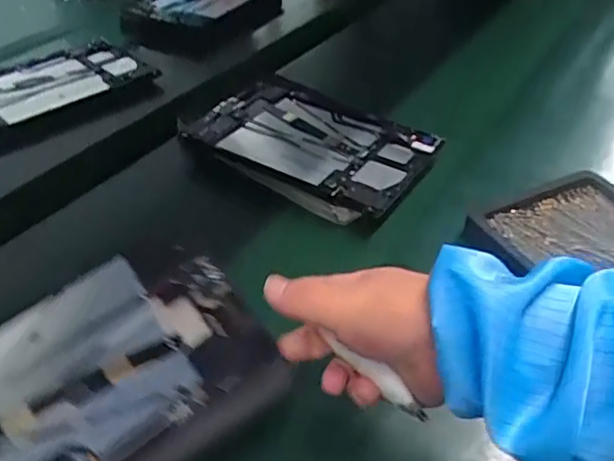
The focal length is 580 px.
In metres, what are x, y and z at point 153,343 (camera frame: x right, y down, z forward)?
(-0.094, 0.068, 0.352)

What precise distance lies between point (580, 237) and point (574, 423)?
276 millimetres

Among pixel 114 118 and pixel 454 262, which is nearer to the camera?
pixel 454 262

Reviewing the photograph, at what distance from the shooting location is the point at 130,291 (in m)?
0.38

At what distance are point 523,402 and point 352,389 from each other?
0.09 m

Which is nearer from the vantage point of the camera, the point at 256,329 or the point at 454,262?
the point at 454,262

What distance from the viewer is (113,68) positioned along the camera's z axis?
2.498ft

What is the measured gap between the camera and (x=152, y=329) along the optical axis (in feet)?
1.17

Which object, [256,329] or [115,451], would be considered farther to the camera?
[256,329]

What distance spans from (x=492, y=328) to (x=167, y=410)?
179 mm

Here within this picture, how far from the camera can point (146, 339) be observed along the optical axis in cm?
35.4

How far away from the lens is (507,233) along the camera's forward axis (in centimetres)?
49.3

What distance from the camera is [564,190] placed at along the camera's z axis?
1.753ft

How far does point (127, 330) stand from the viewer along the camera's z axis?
1.180 ft

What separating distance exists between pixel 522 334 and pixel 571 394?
32 millimetres

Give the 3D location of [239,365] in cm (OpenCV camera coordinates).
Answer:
(-3.8, 7.7, 32.8)

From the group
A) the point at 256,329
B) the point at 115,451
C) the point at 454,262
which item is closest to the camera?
the point at 454,262

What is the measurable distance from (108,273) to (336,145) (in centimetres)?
28.6

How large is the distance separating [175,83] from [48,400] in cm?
67.3

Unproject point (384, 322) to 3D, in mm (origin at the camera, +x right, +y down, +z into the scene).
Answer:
(40, 46, 293)

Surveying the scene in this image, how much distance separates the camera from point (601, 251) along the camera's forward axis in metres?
0.47

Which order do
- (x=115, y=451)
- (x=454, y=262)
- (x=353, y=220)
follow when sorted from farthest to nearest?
(x=353, y=220)
(x=115, y=451)
(x=454, y=262)

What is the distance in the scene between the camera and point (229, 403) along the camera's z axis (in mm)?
318
